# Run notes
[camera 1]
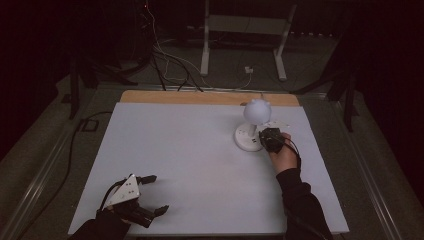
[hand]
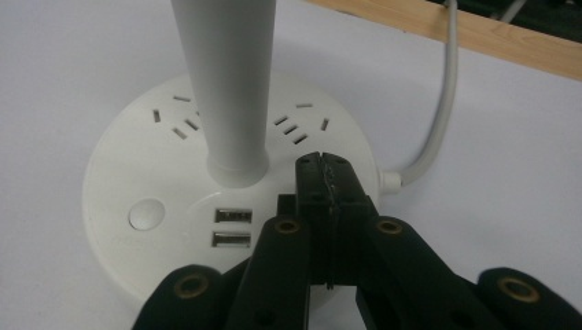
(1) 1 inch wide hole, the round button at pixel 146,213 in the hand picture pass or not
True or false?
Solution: true
